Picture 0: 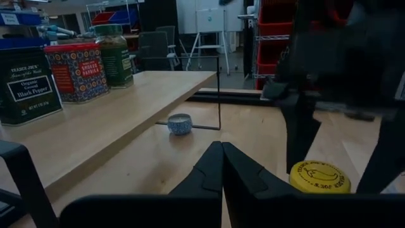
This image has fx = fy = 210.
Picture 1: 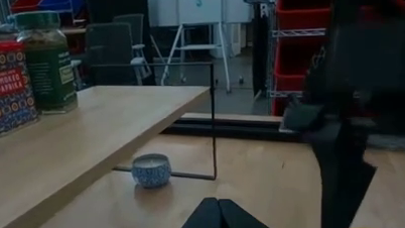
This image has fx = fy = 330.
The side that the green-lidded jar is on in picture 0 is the left.
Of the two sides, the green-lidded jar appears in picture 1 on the left.
